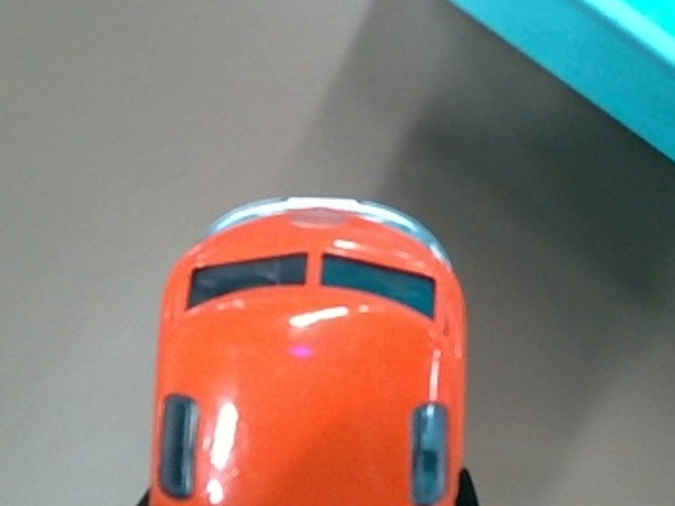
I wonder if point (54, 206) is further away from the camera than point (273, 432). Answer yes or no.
Yes.

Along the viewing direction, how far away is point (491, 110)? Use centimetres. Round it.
Approx. 23 cm.

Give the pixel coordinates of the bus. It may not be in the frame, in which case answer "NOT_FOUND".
(307, 411)

